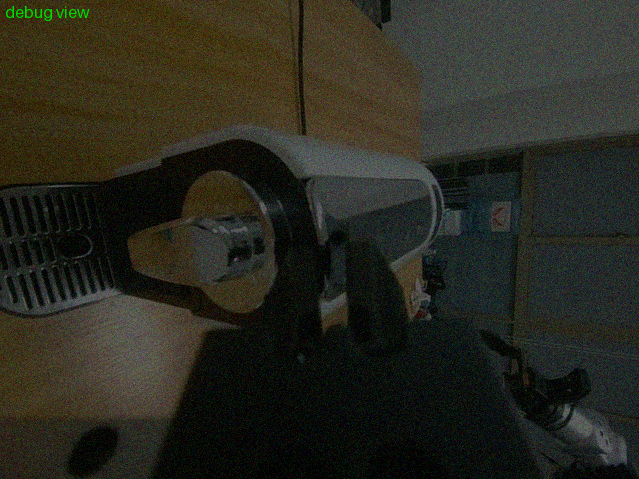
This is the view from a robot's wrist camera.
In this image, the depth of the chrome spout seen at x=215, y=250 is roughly 115 millimeters.
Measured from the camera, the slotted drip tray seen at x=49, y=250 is 189 millimeters away.
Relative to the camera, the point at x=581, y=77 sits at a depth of 1429 millimeters.
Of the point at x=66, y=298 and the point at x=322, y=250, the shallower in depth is the point at x=322, y=250.
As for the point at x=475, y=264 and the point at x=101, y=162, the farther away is the point at x=475, y=264.
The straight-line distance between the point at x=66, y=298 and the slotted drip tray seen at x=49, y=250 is 33 millimeters.
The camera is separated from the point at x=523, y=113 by 1589 millimeters.
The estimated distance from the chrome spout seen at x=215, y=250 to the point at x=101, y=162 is 191 millimeters.
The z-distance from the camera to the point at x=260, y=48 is 357 millimeters.
